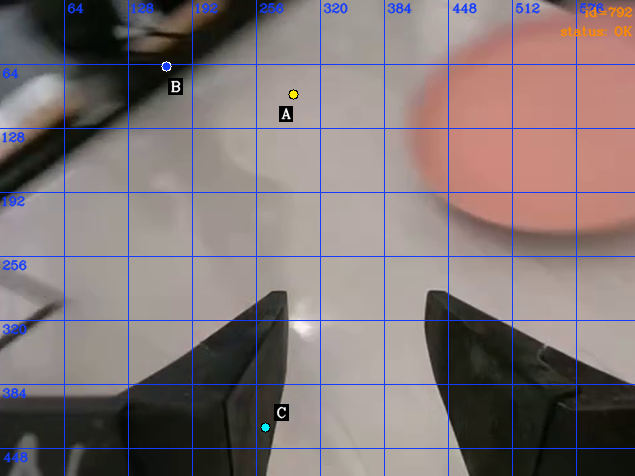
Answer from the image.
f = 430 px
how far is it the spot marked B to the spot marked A 0.205 m.
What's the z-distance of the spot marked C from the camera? 0.079 m.
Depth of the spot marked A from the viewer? 0.460 m.
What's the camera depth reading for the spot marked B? 0.554 m.
